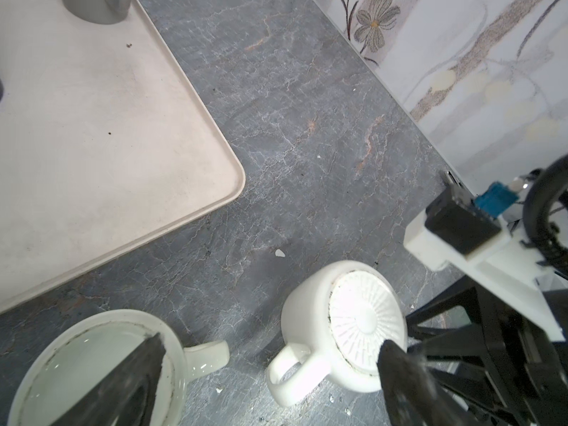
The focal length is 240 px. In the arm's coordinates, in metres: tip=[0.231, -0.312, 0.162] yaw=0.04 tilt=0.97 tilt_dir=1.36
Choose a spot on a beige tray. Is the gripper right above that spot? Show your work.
Beige tray: pixel (44, 194)
Where the gripper would land: (223, 346)
Gap right in the image ≈ -0.165 m
Gap up in the image ≈ 0.119 m
Image right, in the arm's axes = (cos(yaw), sin(yaw)) = (cos(0.04), sin(0.04)) = (0.999, 0.040)
Image up, in the arm's axes = (-sin(yaw), cos(yaw)) = (-0.040, 0.999)
Move = gap right * image right + gap up * image up = -0.165 * (0.999, 0.040) + 0.119 * (-0.040, 0.999) = (-0.170, 0.112) m
Goal = tip + move = (0.231, -0.312) + (-0.170, 0.112) = (0.061, -0.200) m
Length of the move = sqrt((-0.170)^2 + 0.112^2) = 0.204 m
Lined up (within 0.02 m)? 0.204 >= 0.02, so no
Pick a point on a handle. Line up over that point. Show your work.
Handle: pixel (290, 391)
Where the gripper would land: (223, 346)
Gap right in the image ≈ 0.044 m
Gap up in the image ≈ -0.026 m
Image right, in the arm's axes = (cos(yaw), sin(yaw)) = (cos(0.04), sin(0.04)) = (0.999, 0.040)
Image up, in the arm's axes = (-sin(yaw), cos(yaw)) = (-0.040, 0.999)
Move = gap right * image right + gap up * image up = 0.044 * (0.999, 0.040) + (-0.026) * (-0.040, 0.999) = (0.045, -0.024) m
Goal = tip + move = (0.231, -0.312) + (0.045, -0.024) = (0.276, -0.336) m
Length of the move = sqrt(0.045^2 + (-0.024)^2) = 0.051 m
Lined up before moving (within 0.02 m)? 0.051 >= 0.02, so no
